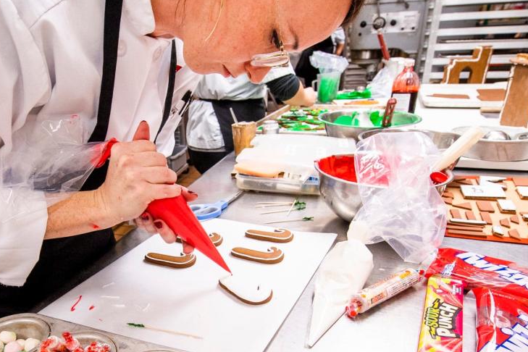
The piping bag with red icing at x=178, y=219 — depth?
(a) 93.1 cm (b) 56.8 cm
(b) 56.8 cm
